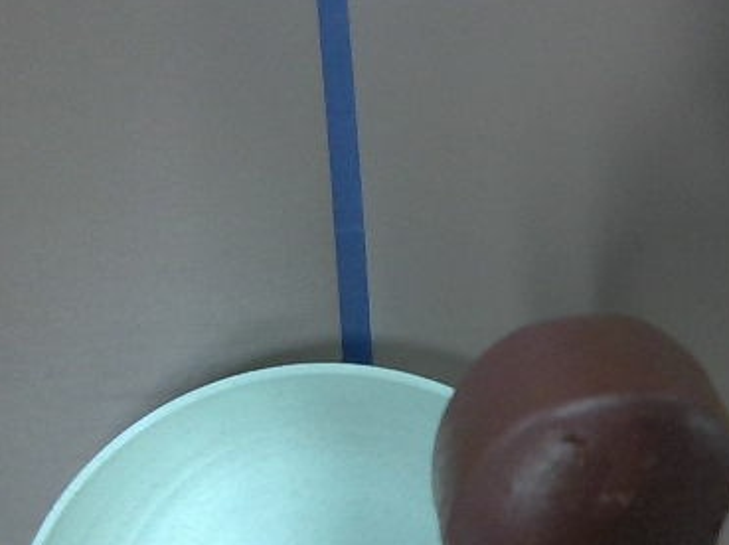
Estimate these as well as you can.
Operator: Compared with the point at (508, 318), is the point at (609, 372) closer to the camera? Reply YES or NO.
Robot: YES
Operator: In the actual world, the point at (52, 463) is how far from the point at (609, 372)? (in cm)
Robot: 24.2 cm
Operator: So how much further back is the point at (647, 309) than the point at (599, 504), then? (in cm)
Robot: 17.6 cm
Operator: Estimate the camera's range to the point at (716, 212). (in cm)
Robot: 29.3 cm
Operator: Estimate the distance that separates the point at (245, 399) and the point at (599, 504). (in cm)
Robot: 18.6 cm
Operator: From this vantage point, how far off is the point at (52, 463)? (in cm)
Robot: 31.9 cm
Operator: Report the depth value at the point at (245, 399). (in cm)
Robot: 29.2 cm
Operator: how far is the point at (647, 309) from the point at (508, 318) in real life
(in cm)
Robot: 4.6 cm
